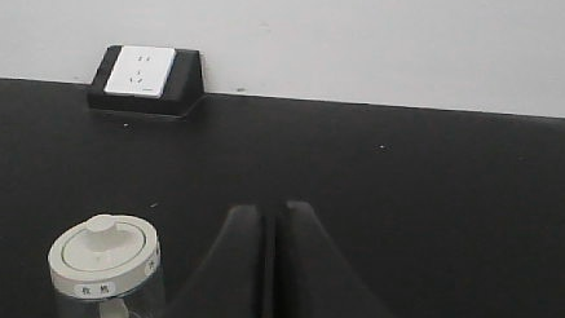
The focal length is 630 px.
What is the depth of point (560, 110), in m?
0.827
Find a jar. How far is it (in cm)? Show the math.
Location: (106, 273)
Endpoints: (55, 295), (161, 274)
Span in pixels = √((161 - 55)² + (295 - 274)²) = 108 px
Real span ≈ 7.5 cm
Distance from the camera = focal length · real span / span in pixels = 630 · 7.5 / 108 = 43.8 cm
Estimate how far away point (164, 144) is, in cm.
80.4
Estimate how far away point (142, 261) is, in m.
0.457
